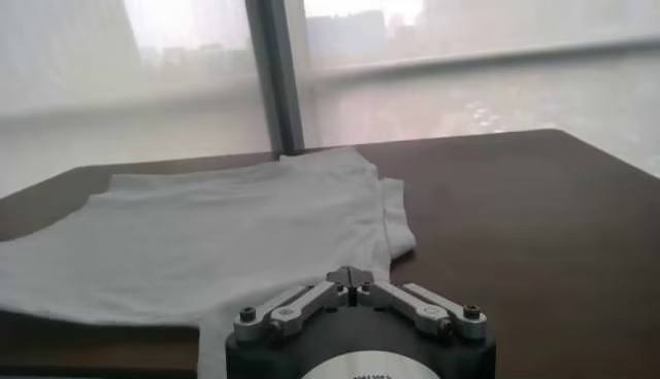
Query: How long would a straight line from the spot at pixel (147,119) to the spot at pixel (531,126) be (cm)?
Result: Around 109.6cm
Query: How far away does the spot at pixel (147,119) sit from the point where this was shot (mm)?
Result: Around 1005mm
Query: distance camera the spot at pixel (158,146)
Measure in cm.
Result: Around 103.0cm
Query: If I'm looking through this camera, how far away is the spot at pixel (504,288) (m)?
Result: Around 0.327m
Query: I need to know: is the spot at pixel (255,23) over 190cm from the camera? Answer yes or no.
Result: No
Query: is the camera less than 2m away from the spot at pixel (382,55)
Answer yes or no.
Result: Yes
